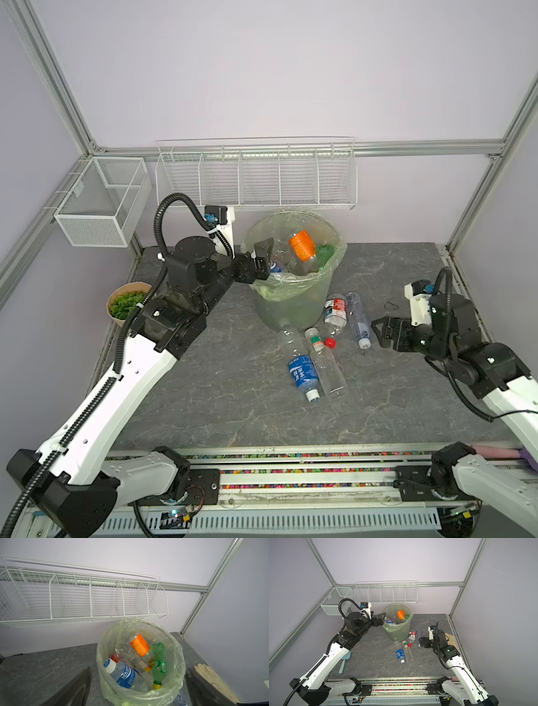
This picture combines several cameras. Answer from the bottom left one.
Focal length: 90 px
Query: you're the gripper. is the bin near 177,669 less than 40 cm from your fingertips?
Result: yes
